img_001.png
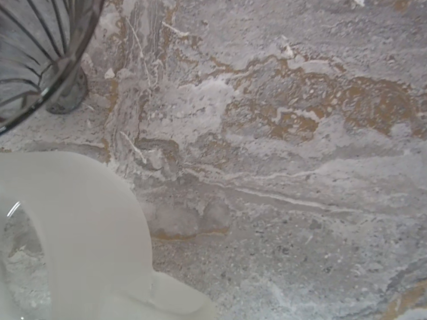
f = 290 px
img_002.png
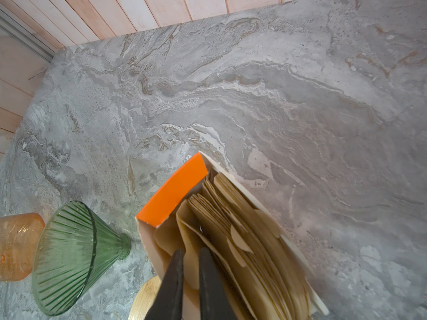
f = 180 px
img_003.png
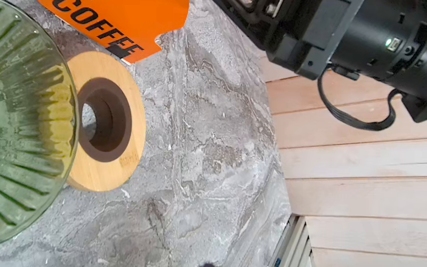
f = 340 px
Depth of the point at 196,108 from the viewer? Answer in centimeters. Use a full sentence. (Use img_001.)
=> Seen from the camera, the point at 196,108 lies at a depth of 16.7 centimeters.
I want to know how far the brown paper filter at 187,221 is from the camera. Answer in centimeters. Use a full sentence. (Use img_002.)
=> The camera is separated from the brown paper filter at 187,221 by 10.9 centimeters.
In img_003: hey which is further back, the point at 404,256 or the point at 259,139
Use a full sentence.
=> Measured from the camera, the farther of the point at 404,256 and the point at 259,139 is the point at 404,256.
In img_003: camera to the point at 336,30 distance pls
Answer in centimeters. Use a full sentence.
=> The point at 336,30 appears at a camera distance of 19.5 centimeters.
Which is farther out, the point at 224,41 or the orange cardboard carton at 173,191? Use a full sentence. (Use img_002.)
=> Of the point at 224,41 and the orange cardboard carton at 173,191, the more remote from the camera is the point at 224,41.
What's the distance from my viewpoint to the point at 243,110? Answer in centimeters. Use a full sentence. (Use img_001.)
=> Relative to the camera, the point at 243,110 sits at a depth of 16.8 centimeters.
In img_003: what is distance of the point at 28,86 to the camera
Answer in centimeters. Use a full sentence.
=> The camera sees the point at 28,86 at a depth of 15.7 centimeters.
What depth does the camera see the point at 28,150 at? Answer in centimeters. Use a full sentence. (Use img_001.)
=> The point at 28,150 is at a depth of 15.6 centimeters.
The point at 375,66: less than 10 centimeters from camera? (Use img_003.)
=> no
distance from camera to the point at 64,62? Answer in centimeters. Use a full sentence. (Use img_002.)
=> The distance between the lens and the point at 64,62 is 46.4 centimeters.
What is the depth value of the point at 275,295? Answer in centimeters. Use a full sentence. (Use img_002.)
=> From the lens, the point at 275,295 is about 10.7 centimeters away.
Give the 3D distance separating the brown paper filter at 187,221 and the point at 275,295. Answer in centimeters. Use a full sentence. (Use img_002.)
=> The Euclidean distance from the brown paper filter at 187,221 to the point at 275,295 measures 6.2 centimeters.
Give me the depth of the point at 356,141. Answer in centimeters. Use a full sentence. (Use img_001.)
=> The estimated depth of the point at 356,141 from the camera is 16.8 centimeters.
